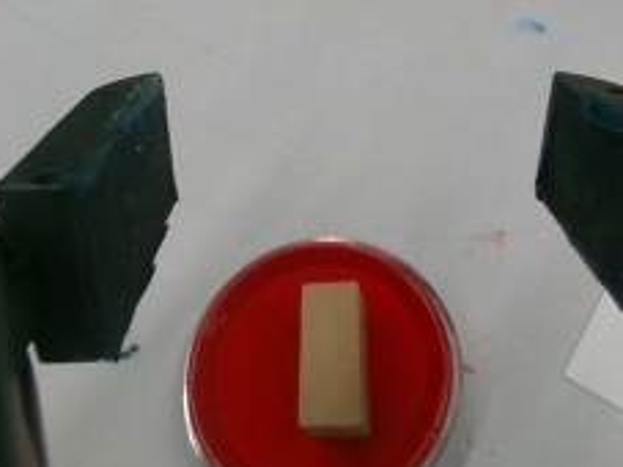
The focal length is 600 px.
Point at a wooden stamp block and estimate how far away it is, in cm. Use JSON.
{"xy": [333, 358], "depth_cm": 14.5}
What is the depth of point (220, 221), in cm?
21.5
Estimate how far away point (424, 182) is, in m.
0.210
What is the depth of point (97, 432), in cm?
18.1
